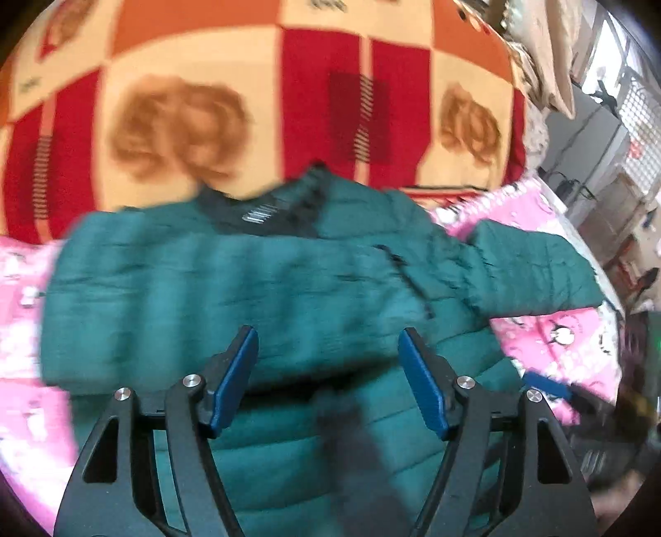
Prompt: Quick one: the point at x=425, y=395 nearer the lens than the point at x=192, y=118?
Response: yes

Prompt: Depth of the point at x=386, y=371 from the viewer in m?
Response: 0.198 metres

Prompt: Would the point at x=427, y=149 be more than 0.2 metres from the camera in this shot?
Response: yes

